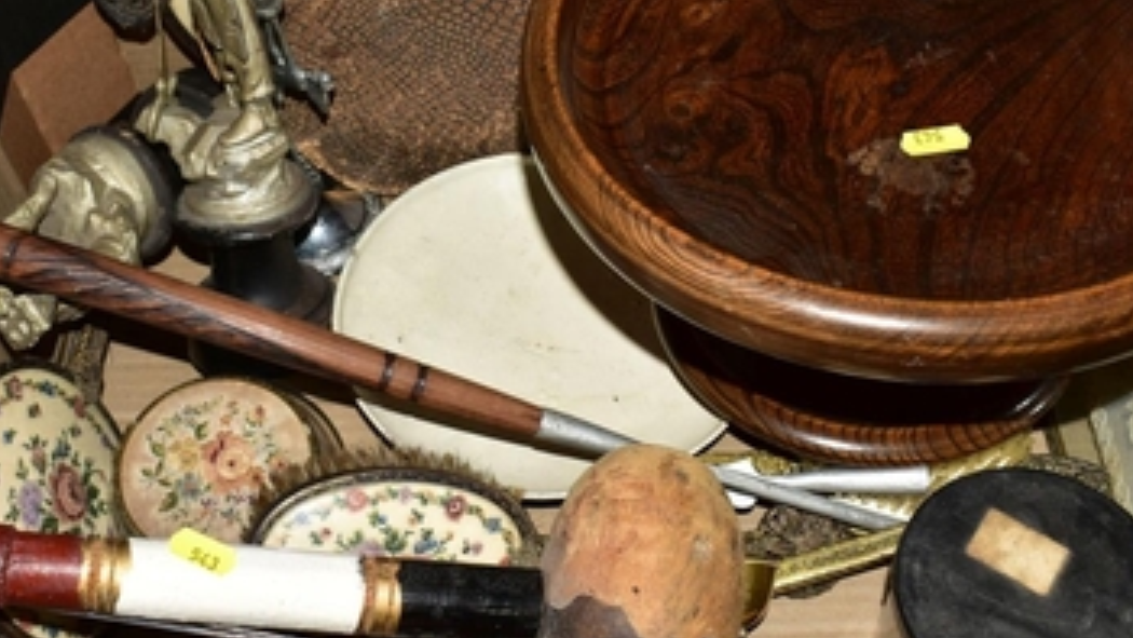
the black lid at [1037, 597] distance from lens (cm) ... 87.5
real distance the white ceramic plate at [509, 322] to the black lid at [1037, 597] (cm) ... 26.0
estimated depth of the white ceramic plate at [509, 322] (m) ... 1.013
